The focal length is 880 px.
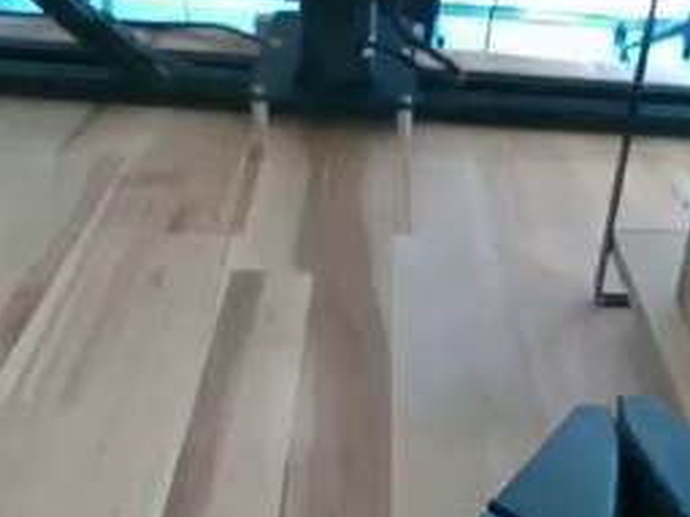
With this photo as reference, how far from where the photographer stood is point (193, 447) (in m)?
0.39

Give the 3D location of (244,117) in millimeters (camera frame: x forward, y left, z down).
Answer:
(691, 71, -106)

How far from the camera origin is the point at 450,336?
1.499ft

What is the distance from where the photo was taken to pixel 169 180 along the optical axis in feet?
1.97

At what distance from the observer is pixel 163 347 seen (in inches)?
17.73

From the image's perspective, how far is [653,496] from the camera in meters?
0.08

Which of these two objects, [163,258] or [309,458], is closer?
[309,458]

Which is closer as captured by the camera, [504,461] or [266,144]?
[504,461]

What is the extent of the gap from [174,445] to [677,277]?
0.24 metres

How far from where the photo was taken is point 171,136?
0.66m

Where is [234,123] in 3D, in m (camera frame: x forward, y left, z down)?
(0.680, 0.077, -0.100)

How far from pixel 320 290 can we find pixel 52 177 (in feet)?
0.69

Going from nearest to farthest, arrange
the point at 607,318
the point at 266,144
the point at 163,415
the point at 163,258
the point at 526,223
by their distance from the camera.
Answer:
the point at 163,415, the point at 607,318, the point at 163,258, the point at 526,223, the point at 266,144

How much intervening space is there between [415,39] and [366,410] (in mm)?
390

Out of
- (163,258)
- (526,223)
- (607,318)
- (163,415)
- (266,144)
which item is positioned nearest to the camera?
(163,415)

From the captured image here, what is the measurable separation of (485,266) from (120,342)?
0.20 metres

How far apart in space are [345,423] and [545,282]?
0.17m

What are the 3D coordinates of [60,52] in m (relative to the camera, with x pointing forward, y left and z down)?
(0.733, 0.211, -0.157)

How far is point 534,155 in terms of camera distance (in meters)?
0.65

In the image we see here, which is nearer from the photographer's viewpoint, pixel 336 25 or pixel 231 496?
pixel 231 496

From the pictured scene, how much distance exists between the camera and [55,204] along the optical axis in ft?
1.86

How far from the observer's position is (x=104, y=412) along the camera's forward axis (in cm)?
41.0

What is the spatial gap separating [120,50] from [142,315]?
0.954 ft
